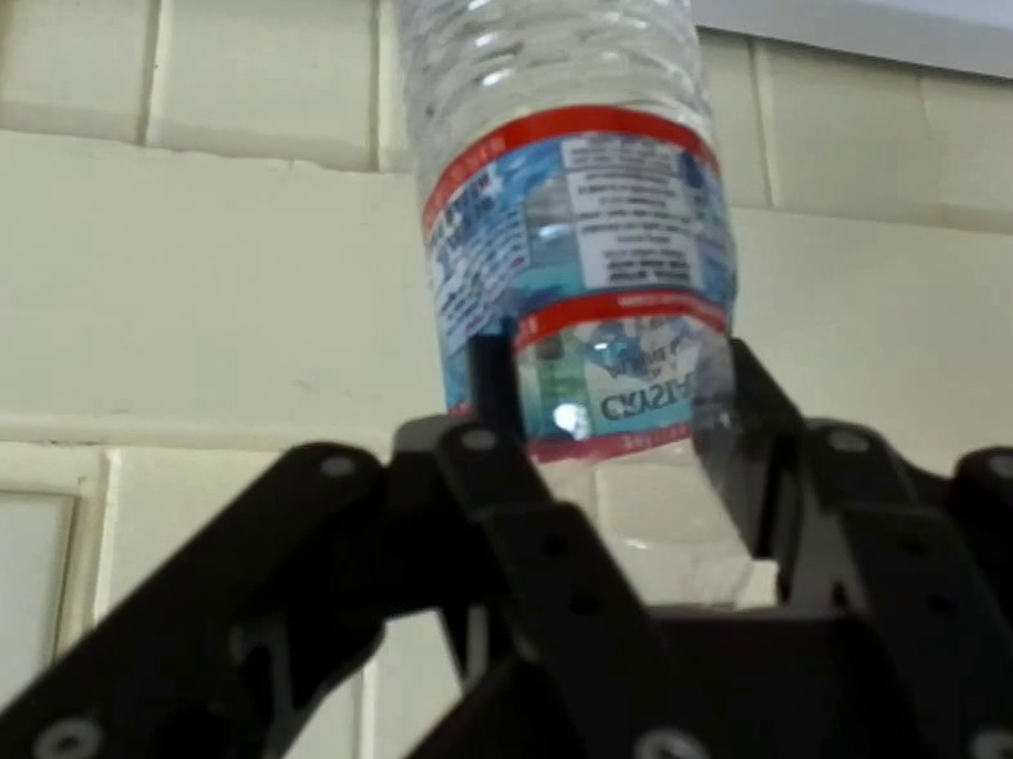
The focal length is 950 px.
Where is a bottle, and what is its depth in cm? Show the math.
Position in the image: (557, 112)
Edges: (417, 172), (709, 130)
Size in the image = sqrt((709 - 417)^2 + (172 - 130)^2) = 295 px
Actual size: about 5.5 cm
Distance from the camera = focal length * actual size / size in the image = 950 * 5.5 / 295 = 17.7 cm
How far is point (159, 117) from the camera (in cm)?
33.9
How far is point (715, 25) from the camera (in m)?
0.382
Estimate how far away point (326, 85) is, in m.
0.357
